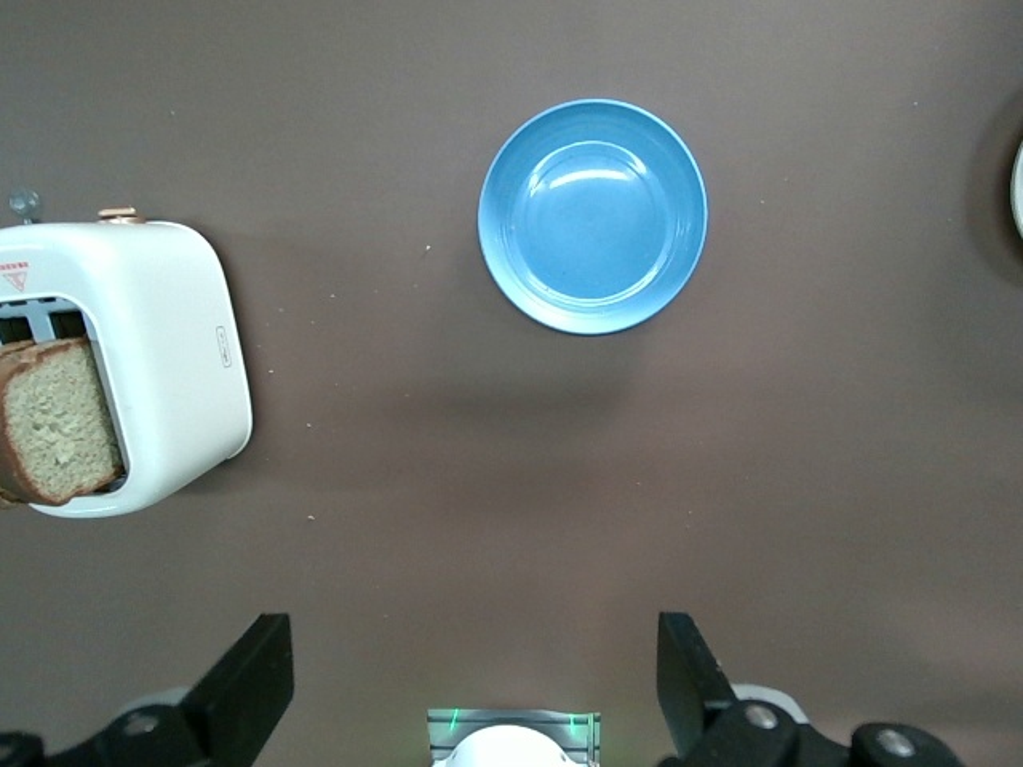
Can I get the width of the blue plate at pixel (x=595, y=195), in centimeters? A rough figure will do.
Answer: 20 cm.
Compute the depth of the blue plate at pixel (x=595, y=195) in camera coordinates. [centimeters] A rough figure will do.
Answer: 55 cm.
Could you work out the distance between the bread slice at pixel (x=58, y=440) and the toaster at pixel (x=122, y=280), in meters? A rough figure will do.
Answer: 0.12 m.
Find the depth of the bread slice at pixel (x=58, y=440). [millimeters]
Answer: 427 mm.
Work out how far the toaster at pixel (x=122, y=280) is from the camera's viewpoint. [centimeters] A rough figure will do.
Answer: 45 cm.
